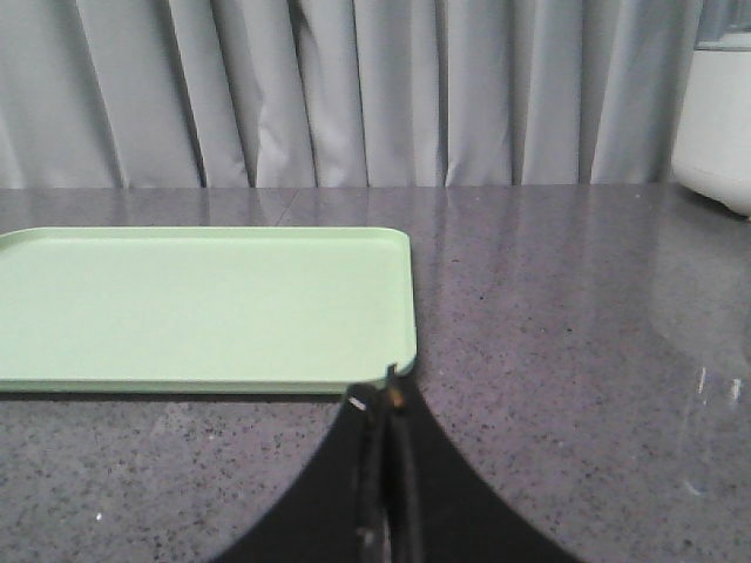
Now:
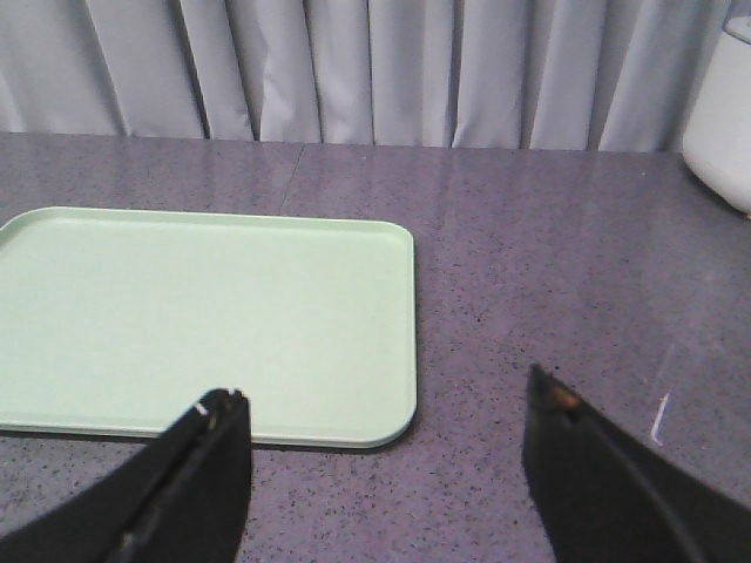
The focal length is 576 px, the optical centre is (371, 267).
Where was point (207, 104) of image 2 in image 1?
[204, 154]
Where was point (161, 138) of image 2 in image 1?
[158, 189]
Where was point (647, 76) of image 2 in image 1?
[628, 107]
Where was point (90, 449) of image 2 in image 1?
[51, 408]
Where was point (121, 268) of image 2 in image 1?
[105, 271]
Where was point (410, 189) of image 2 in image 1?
[404, 213]
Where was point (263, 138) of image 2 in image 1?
[259, 185]
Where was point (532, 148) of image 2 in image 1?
[524, 184]
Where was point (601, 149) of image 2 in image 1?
[593, 182]
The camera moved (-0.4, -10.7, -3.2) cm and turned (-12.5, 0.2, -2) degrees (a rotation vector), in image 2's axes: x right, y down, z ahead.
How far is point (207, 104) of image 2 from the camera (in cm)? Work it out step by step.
Same point in image 1: (204, 154)
Lens distortion: small
Without the rotation = (204, 154) rotated by (12.5, -0.2, 2) degrees = (196, 9)
Parallax in y = 9 - 104 = -95 px
Pixels from centre = 9 - 267 = -258 px
Depth = (focal length · move down - pixels from centre · move ahead) / parallax = (576 · (-10.7) - (-258) · (-3.2)) / (-95) = (-6163.2 - 825.6) / (-95) = -6988.8 / (-95) = 73.6 cm
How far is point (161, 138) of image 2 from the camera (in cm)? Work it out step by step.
Same point in image 1: (158, 189)
Lens distortion: small
Without the rotation = (158, 189) rotated by (12.5, -0.2, 2) degrees = (149, 47)
Parallax in y = 47 - 138 = -91 px
Pixels from centre = 47 - 267 = -220 px
Depth = (focal length · move down - pixels from centre · move ahead) / parallax = (576 · (-10.7) - (-220) · (-3.2)) / (-91) = (-6163.2 - 704) / (-91) = -6867.2 / (-91) = 75.5 cm
